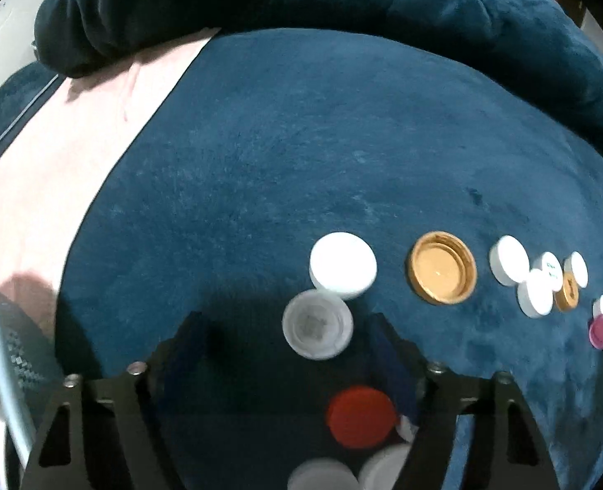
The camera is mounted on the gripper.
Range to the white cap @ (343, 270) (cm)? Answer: 11.6 centimetres
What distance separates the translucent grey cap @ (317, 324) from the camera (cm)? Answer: 10.3 centimetres
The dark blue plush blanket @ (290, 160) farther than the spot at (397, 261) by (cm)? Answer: 3.3 centimetres
